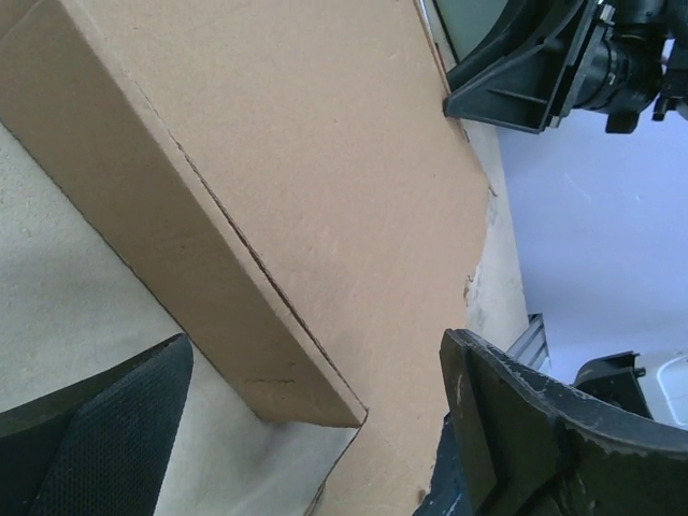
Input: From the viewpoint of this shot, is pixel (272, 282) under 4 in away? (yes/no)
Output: no
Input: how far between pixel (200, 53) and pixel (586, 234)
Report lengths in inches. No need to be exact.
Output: about 27 in
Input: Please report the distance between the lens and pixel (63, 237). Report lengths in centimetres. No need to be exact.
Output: about 17 cm
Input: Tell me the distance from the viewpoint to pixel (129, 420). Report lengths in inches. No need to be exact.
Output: about 4 in
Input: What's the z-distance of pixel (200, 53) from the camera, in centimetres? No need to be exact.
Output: about 15 cm
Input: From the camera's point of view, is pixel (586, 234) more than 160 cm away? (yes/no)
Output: no
